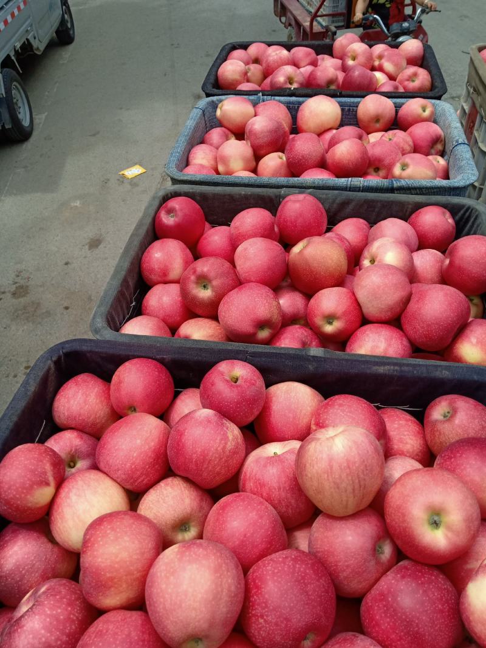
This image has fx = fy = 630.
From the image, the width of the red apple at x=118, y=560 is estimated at 6.8 centimeters.
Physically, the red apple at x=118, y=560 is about 9.9 centimeters in length.
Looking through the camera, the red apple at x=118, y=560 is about 60.3 centimeters away.
